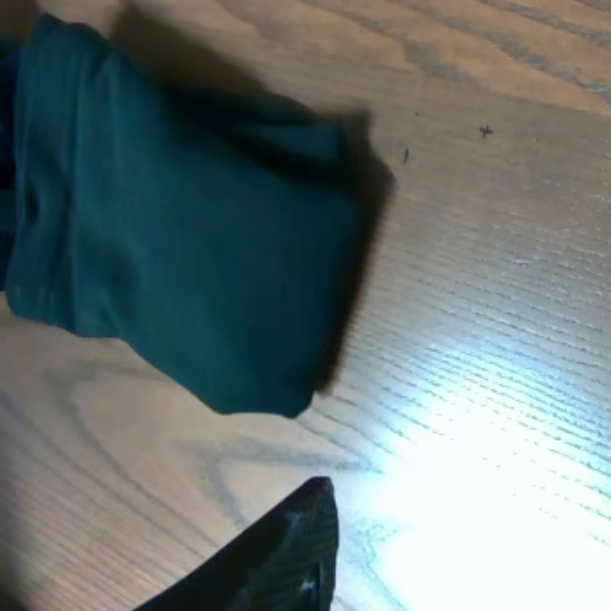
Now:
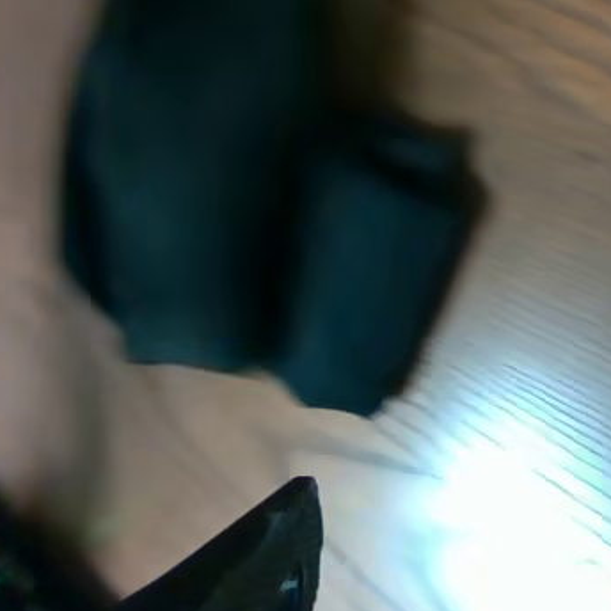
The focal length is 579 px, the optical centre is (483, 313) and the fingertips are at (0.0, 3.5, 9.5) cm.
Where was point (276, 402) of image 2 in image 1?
[199, 412]
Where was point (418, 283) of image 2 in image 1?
[327, 274]
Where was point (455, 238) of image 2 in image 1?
[362, 226]
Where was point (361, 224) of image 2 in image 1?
[257, 220]
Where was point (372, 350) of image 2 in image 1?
[288, 348]
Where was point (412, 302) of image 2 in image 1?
[324, 295]
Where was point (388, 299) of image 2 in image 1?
[297, 294]
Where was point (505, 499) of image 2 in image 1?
[447, 485]
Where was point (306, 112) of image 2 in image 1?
[179, 107]
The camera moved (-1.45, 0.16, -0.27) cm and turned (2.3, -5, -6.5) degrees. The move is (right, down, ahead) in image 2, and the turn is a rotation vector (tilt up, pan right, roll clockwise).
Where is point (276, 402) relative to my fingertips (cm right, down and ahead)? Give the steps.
Match in image 1: (199, 412)
Lens distortion: small
With the camera's turn undone = (199, 412) rotated by (-2.3, 5, 6.5) degrees = (247, 403)
Disparity in x = 247 - 276 = -29 px
Pixels from centre = 247 - 483 = -236 px
Depth = (focal length * move right - pixels from centre * move ahead) / disparity = (579 * (-1.45) - (-236) * (-0.27)) / (-29) = (-839.55 - 63.72) / (-29) = -903.27 / (-29) = 31.1 cm
Right of the camera = (x - centre x) * depth / focal length = (276 - 483) * 31.1 / 579 = -11.1 cm
Down from the camera = (y - centre y) * depth / focal length = (402 - 313) * 31.1 / 579 = 4.8 cm
From the fingertips = (right, down, depth) - fingertips = (-11.1, 4.8, 31.1) - (0.0, 3.5, 9.5) = (-11.1, 1.3, 21.6) cm
Between the fingers? no
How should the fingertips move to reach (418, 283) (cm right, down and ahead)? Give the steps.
Match in image 1: (327, 274)
Lens distortion: small
With the camera's turn undone = (327, 274) rotated by (-2.3, 5, 6.5) degrees = (384, 284)
Disparity in x = 384 - 418 = -34 px
Pixels from centre = 384 - 483 = -99 px
Depth = (focal length * move right - pixels from centre * move ahead) / disparity = (579 * (-1.45) - (-99) * (-0.27)) / (-34) = (-839.55 - 26.73) / (-34) = -866.28 / (-34) = 25.5 cm
Right of the camera = (x - centre x) * depth / focal length = (418 - 483) * 25.5 / 579 = -2.9 cm
Down from the camera = (y - centre y) * depth / focal length = (283 - 313) * 25.5 / 579 = -1.3 cm
From the fingertips = (right, down, depth) - fingertips = (-2.9, -1.3, 25.5) - (0.0, 3.5, 9.5) = (-2.9, -4.8, 16.0) cm
Between the fingers? no
